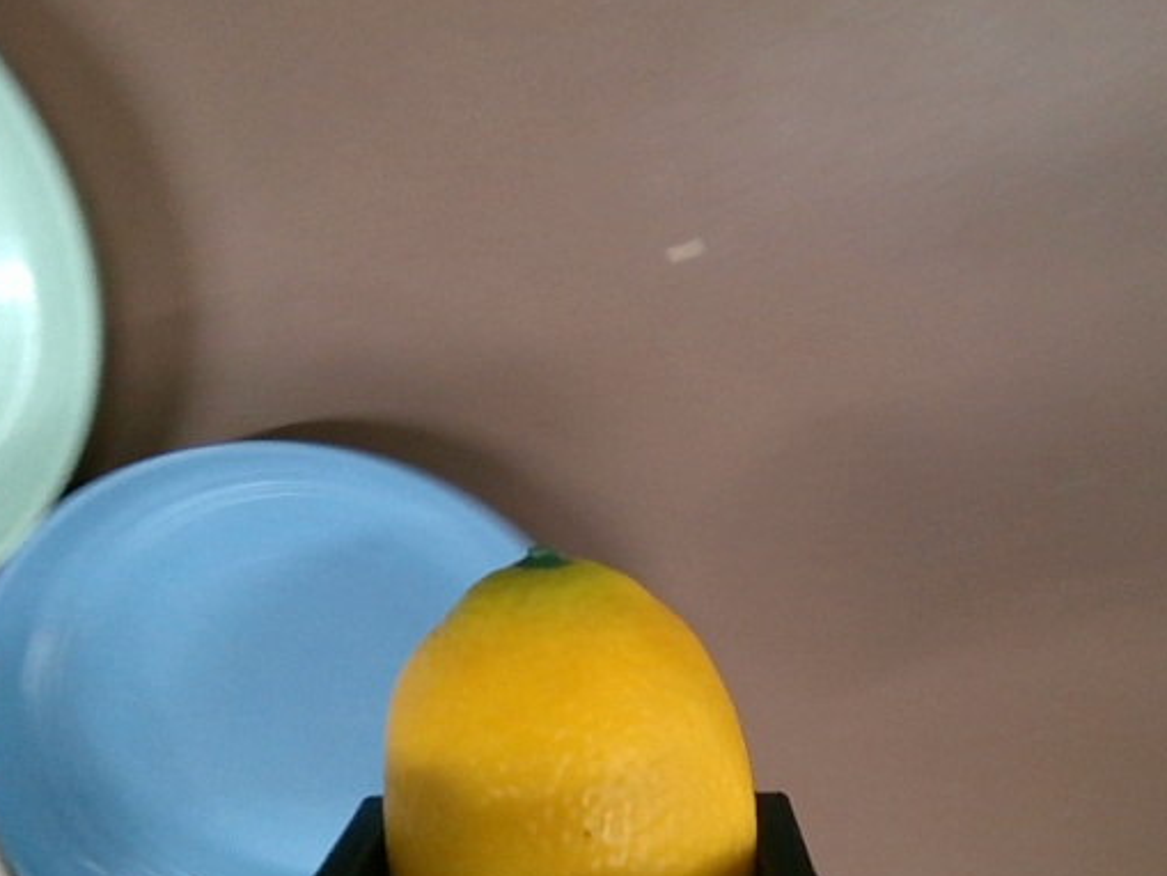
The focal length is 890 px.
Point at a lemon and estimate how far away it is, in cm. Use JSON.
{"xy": [569, 792], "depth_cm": 12.7}
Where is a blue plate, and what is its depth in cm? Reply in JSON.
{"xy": [182, 659], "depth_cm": 27.7}
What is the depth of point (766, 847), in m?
0.135
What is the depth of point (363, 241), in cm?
25.1
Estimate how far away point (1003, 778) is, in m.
0.306
